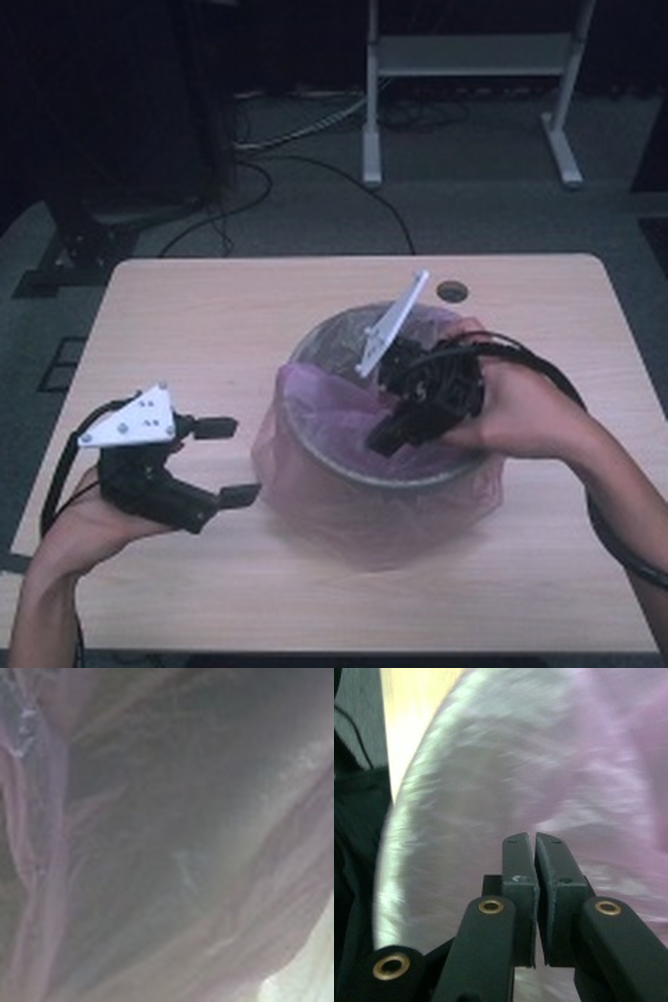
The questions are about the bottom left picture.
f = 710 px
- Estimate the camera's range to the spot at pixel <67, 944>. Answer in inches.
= 6.8
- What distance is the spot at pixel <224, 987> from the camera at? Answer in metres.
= 0.232
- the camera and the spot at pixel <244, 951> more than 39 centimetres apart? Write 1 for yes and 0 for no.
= 0
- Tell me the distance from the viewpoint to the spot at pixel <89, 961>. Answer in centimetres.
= 18.0
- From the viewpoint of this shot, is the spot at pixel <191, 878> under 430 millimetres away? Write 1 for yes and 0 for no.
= 1
